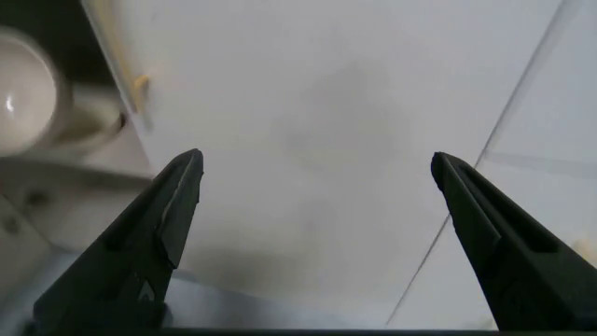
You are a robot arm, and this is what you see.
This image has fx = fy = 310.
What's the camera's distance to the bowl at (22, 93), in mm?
roughly 373 millimetres
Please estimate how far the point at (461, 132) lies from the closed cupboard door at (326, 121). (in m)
roughly 0.132 metres
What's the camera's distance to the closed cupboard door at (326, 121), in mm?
roughly 315 millimetres
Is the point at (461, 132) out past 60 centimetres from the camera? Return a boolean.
false
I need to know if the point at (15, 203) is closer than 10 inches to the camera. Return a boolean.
false
